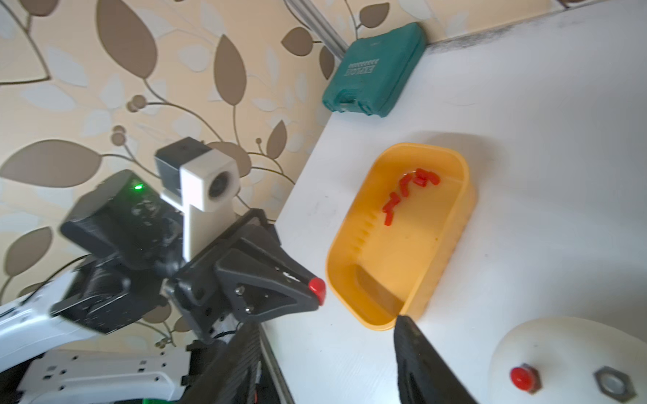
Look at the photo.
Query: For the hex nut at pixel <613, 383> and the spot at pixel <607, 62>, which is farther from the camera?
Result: spot at pixel <607, 62>
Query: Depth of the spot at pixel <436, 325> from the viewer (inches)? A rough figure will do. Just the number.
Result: 12
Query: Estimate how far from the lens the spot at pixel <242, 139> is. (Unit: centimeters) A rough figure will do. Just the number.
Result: 68
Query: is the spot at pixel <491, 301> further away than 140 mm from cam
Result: Yep.
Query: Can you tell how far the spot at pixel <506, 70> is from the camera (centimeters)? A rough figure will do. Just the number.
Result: 37
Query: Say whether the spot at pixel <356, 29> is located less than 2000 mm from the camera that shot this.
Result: Yep.
